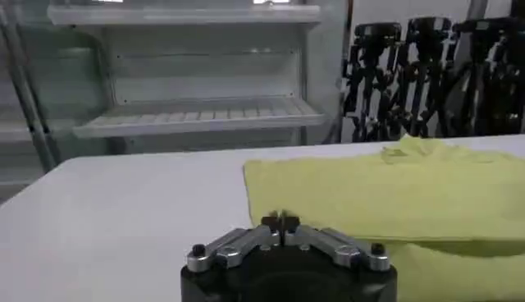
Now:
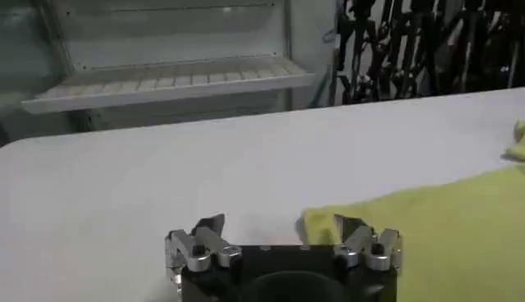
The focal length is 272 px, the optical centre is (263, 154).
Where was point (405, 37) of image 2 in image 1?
[414, 83]
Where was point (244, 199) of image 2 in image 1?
[240, 212]
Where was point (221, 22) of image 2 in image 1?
[244, 66]
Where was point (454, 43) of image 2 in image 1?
[466, 89]
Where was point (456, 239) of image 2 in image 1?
[397, 250]
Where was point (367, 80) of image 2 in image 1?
[375, 121]
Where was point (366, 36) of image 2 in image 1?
[375, 82]
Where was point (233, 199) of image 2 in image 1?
[232, 211]
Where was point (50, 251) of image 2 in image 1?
[97, 237]
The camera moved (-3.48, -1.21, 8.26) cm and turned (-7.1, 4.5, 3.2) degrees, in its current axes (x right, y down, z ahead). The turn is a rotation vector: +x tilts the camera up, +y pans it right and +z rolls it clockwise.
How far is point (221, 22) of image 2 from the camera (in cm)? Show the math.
In image 1: (244, 66)
Lens distortion: small
With the camera's turn undone = (244, 66) rotated by (7.1, -4.5, -3.2) degrees = (215, 28)
Shift in x = 215 - 221 = -6 px, too small to triangulate
Estimated depth: about 111.1 cm
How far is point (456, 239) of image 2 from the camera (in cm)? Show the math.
In image 1: (397, 250)
Lens distortion: small
With the camera's turn undone = (397, 250) rotated by (7.1, -4.5, -3.2) degrees = (371, 204)
Shift in x = 371 - 456 = -85 px
Pixels from centre = 371 - 263 = 108 px
Depth = (focal length * move right - pixels from centre * move ahead) / shift = (272 * (-3.48) - 108 * 8.26) / (-85) = (-946.56 - 892.08) / (-85) = -1838.64 / (-85) = 21.6 cm
